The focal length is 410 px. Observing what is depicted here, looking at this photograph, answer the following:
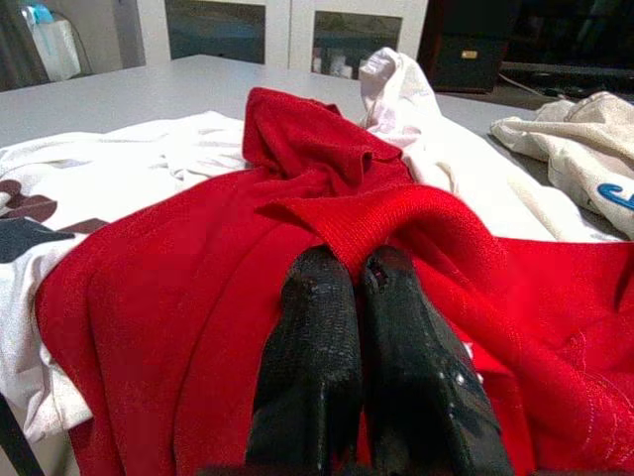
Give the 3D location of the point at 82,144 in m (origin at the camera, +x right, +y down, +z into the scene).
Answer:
(-0.262, -0.094, 0.420)

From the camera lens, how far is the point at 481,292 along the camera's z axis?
4.39 inches

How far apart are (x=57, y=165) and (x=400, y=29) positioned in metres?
1.147

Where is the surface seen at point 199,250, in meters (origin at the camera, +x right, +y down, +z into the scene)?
(-0.074, 0.010, 0.230)

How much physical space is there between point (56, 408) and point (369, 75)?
1.319 feet

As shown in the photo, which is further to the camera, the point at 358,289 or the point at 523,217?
the point at 523,217

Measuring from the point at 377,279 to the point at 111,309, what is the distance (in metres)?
0.176

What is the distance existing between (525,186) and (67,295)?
0.364m

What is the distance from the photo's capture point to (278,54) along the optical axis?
1.227 metres

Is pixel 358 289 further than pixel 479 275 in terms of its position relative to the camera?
No

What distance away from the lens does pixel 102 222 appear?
0.303 m

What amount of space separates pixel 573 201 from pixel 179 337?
370mm

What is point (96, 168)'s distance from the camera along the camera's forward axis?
37.3cm

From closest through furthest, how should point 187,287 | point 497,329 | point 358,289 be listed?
point 358,289, point 497,329, point 187,287

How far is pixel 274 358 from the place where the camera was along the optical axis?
0.202 ft

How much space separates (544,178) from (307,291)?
0.442 m

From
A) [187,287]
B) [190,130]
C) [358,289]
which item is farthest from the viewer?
[190,130]

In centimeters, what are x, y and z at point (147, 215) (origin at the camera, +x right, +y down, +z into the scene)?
(-12.3, -1.1, 27.0)

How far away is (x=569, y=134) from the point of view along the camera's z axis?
1.536 ft

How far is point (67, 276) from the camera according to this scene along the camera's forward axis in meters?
0.217

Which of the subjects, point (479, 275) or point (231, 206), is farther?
point (231, 206)

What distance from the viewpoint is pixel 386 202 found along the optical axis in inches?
3.74

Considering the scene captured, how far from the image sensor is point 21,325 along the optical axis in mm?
214
